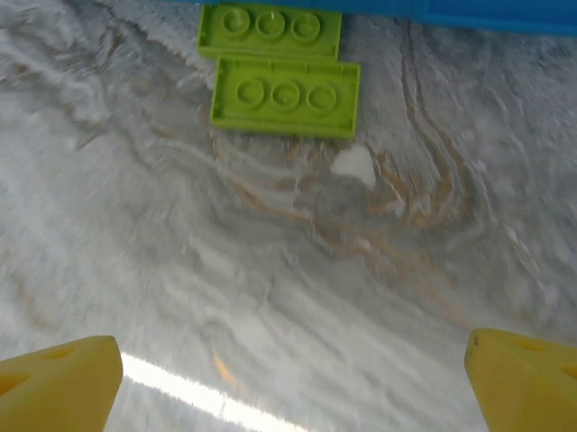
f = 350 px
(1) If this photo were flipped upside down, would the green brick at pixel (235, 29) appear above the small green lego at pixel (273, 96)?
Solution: no
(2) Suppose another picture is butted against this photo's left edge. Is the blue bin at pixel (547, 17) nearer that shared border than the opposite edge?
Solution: no
